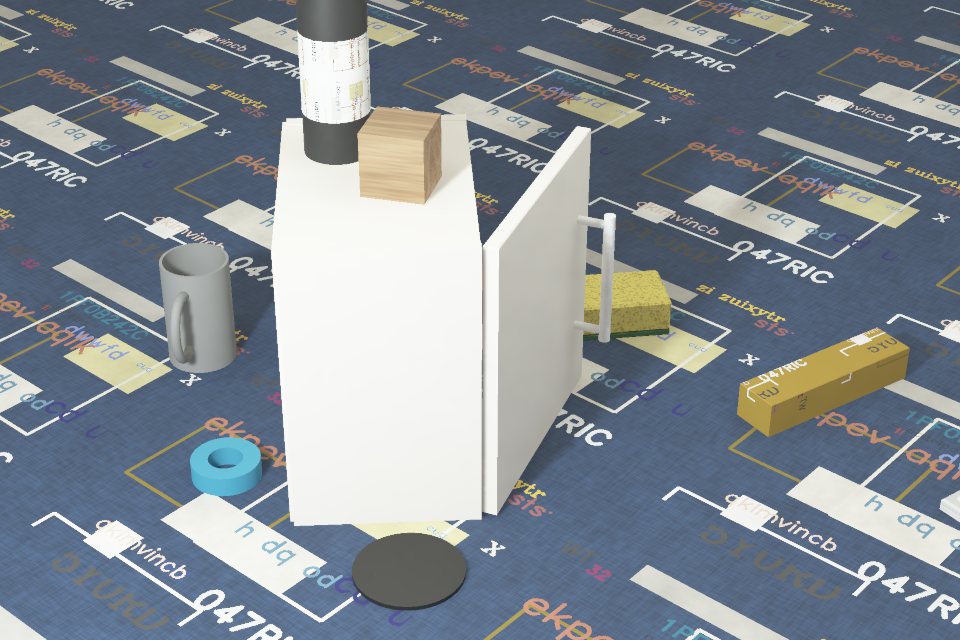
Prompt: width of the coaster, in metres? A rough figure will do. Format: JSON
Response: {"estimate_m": 0.1}

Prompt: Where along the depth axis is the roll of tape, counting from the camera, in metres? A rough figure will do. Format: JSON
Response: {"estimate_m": 1.6}

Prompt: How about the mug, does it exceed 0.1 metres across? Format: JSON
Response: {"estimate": false}

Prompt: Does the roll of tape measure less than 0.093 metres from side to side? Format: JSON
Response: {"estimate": true}

